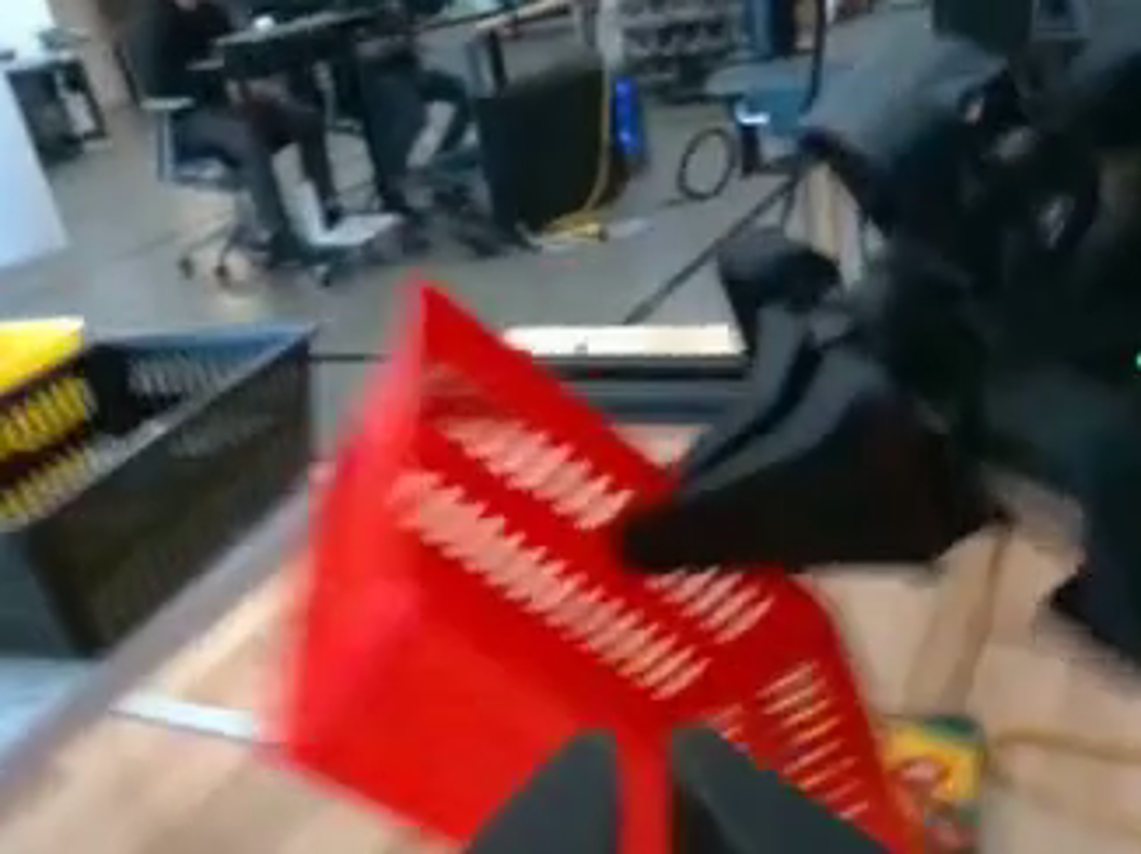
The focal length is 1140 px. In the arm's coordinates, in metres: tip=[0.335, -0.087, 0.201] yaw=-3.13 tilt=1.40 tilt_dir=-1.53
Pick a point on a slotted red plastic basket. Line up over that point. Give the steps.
Slotted red plastic basket: pixel (568, 649)
Going straight down, the gripper lands: below the picture
Offset right in the picture ~ -0.018 m
Offset up in the picture ~ 0.156 m
Picture right, in the arm's axes = (cos(yaw), sin(yaw)) = (cos(-3.13), sin(-3.13)) = (-1.000, -0.012)
Picture up, in the arm's axes = (-sin(yaw), cos(yaw)) = (0.012, -1.000)
Move = offset right * picture right + offset up * picture up = -0.018 * (-1.000, -0.012) + 0.156 * (0.012, -1.000) = (0.020, -0.156) m
Target = tip + move = (0.335, -0.087) + (0.020, -0.156) = (0.355, -0.243) m
Length of the move = sqrt(0.020**2 + (-0.156)**2) = 0.157 m
Lined up already (within 0.02 m)? 0.157 >= 0.02, so no
